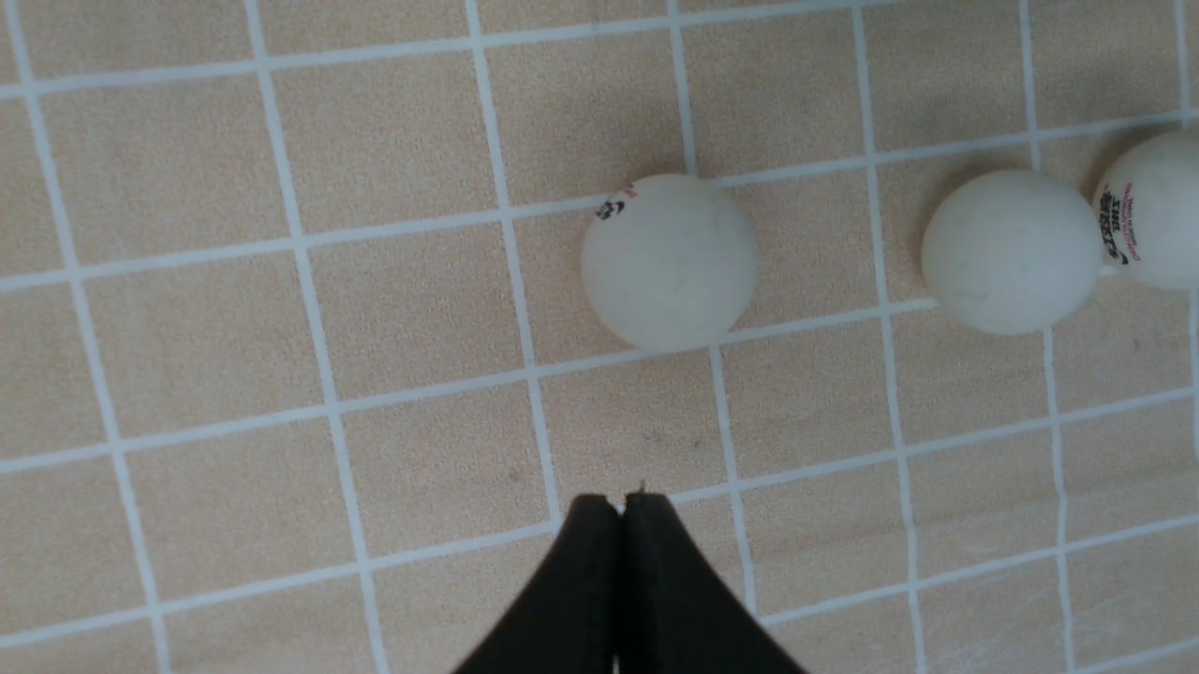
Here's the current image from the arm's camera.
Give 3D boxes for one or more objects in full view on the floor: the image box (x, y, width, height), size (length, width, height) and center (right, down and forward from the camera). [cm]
- white ping pong ball: [921, 170, 182, 165], [3.7, 3.2, 3.6], [9.4, -2.1, 20.6] cm

